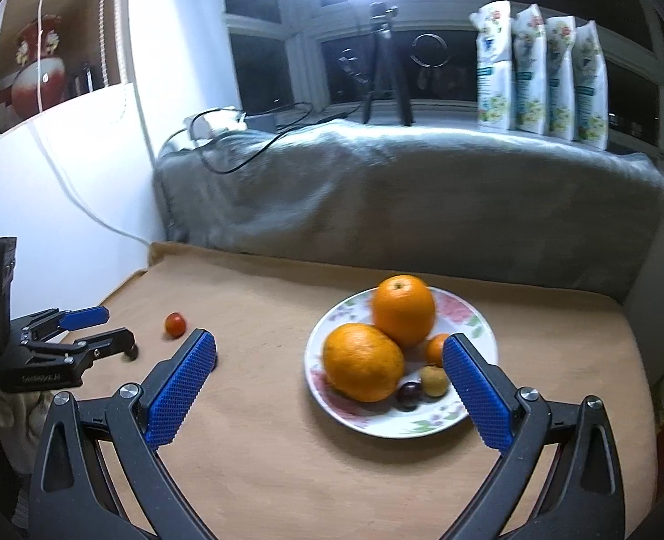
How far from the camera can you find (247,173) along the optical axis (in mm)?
355

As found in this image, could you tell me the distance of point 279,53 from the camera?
0.802 metres

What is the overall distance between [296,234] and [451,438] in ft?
0.980

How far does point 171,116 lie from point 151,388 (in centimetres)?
60.5

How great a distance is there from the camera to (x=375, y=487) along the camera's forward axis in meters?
0.162

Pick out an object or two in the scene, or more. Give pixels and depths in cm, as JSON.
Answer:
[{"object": "plate", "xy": [414, 427], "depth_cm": 18.0}, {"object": "small orange fruit", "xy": [435, 350], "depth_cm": 23.0}, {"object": "red fruit", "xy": [175, 324], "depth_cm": 32.4}, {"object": "grey blanket", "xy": [414, 197], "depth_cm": 28.7}, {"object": "white charger", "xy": [211, 123], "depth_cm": 36.2}, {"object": "yellowish fruit", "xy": [434, 381], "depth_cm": 21.2}]

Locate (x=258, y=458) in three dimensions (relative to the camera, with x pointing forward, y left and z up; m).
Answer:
(0.192, 0.063, -0.164)

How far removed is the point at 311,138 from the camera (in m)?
0.310

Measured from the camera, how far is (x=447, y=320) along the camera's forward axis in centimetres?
27.3

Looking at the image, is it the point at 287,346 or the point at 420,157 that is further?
the point at 287,346

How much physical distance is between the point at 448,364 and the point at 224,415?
225 mm

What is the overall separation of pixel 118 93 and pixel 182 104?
0.550 feet

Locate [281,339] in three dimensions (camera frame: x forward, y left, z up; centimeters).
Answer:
(31.1, 5.8, -8.1)

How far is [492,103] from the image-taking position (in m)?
0.325

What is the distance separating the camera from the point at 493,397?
0.226ft

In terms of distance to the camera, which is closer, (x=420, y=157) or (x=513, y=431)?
(x=513, y=431)

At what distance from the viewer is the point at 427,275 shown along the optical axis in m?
0.338

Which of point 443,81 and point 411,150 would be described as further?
point 443,81
